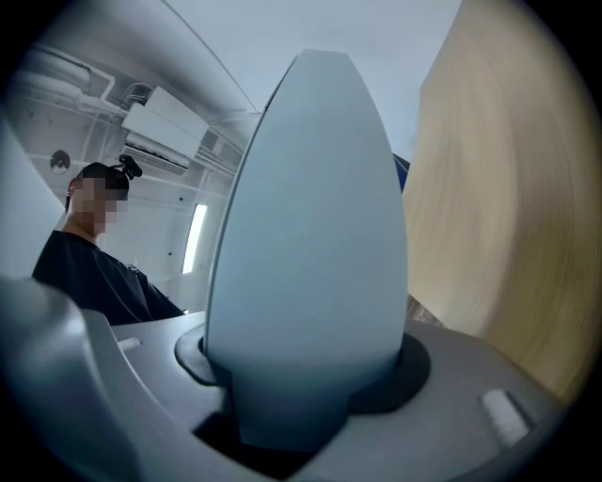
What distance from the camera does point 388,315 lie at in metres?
0.065

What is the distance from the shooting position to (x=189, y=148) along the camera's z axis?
5.015ft

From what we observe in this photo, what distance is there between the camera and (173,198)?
212.2 cm

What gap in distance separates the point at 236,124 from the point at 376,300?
2688 mm

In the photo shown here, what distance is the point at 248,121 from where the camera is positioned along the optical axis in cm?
162.6

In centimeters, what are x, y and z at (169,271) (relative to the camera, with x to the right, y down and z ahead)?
(-286.2, 75.5, 246.6)

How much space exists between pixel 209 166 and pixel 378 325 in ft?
10.487

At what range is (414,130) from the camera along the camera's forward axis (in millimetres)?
772

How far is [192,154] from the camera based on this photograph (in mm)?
1617

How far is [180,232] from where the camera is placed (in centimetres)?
247.4

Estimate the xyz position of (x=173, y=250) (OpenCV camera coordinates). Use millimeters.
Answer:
(-2671, 284, 2447)

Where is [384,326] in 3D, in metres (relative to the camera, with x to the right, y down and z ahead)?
(0.047, 0.048, 0.063)

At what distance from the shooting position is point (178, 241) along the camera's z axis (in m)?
2.491

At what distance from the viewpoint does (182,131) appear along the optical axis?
4.313 feet

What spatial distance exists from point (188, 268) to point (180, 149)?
2.054m
